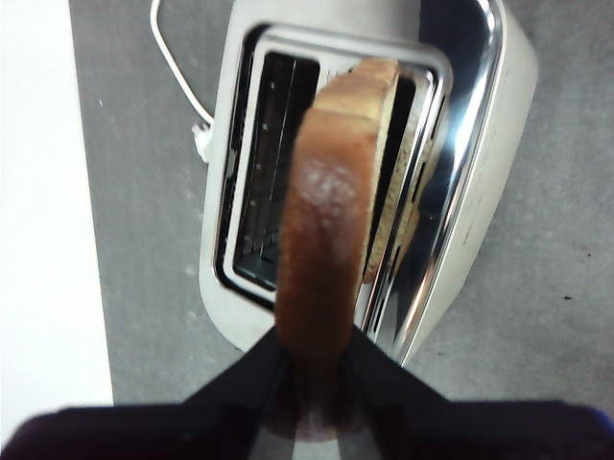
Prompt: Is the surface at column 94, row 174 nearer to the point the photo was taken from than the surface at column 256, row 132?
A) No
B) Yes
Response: A) No

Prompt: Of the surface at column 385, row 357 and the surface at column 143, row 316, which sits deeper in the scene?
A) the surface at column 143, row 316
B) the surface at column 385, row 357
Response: A) the surface at column 143, row 316

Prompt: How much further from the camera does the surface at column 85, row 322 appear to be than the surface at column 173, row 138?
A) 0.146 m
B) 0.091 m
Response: A) 0.146 m

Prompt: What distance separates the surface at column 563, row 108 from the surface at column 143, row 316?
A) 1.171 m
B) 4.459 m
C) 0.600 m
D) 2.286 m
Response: C) 0.600 m

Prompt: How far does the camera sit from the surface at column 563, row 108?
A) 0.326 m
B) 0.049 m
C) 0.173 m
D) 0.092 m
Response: A) 0.326 m

